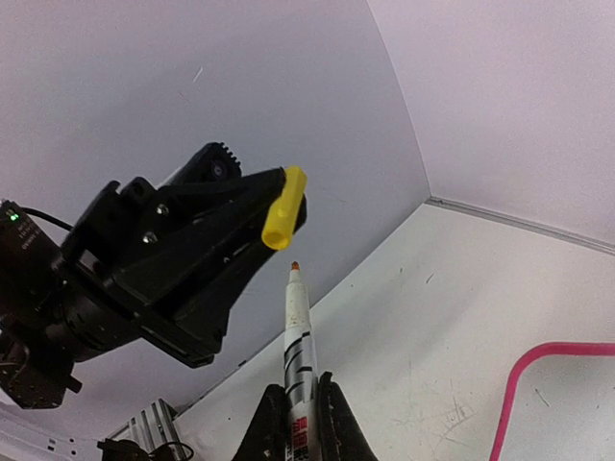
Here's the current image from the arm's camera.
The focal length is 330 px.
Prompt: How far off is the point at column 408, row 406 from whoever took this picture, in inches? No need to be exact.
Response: 15

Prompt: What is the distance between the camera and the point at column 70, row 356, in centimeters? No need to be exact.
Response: 17

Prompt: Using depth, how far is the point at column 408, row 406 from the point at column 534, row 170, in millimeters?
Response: 459

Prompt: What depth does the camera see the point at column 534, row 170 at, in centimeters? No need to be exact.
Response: 49

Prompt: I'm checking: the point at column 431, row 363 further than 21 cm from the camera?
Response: yes

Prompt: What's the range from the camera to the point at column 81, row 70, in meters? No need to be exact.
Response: 0.35

